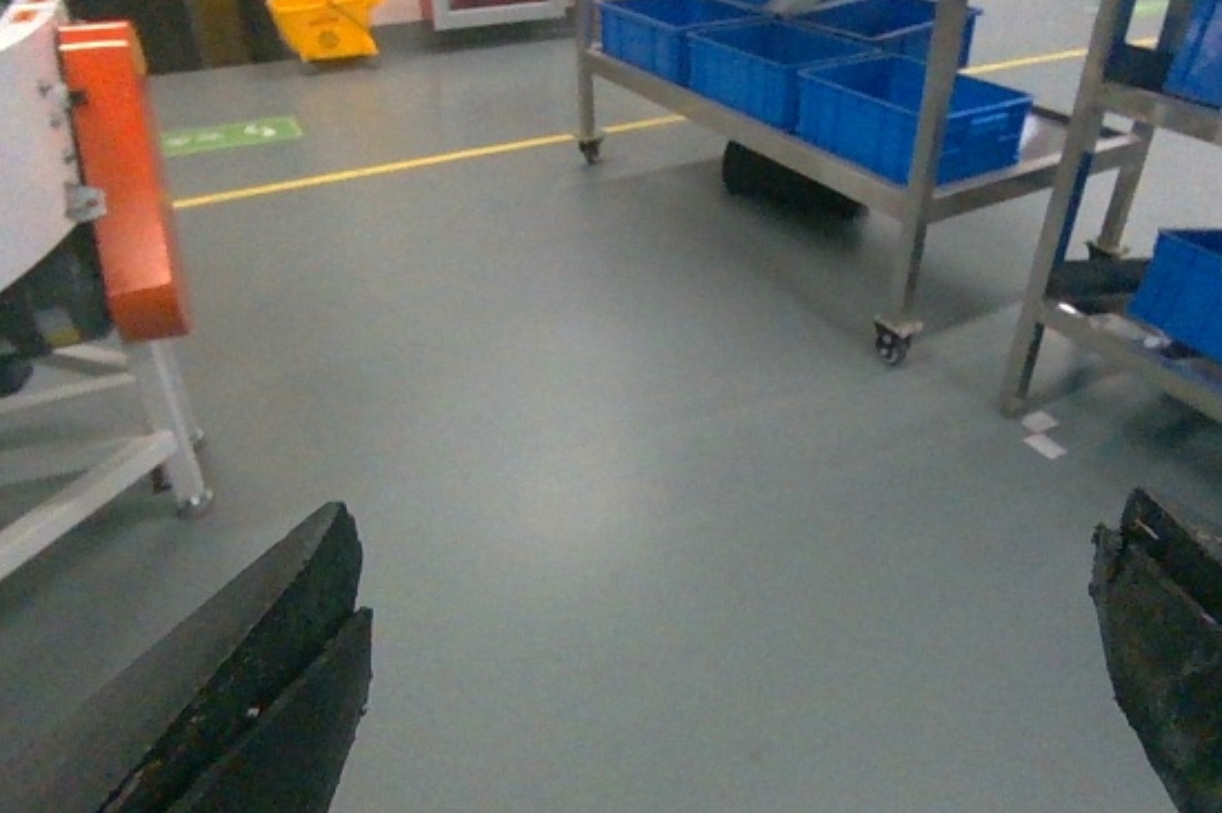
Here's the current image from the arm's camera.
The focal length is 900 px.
length (the orange block): 42.2 centimetres
